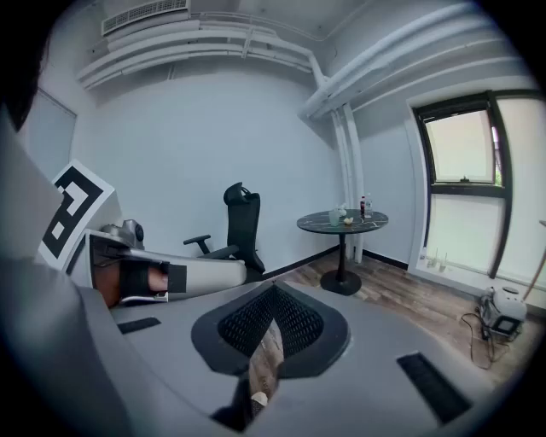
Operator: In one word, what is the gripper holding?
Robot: Nothing
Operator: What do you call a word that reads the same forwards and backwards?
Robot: A palindrome
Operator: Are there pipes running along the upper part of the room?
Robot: Yes, there are pale pipes running along the walls near the ceiling.
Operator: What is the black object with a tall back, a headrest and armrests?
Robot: It is an office chair.
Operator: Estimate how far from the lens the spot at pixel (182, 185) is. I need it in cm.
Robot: approximately 103.3 cm
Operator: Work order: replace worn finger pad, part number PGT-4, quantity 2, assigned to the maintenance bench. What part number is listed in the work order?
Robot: The part number listed is PGT-4.
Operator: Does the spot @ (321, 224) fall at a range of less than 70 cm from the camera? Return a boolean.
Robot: false
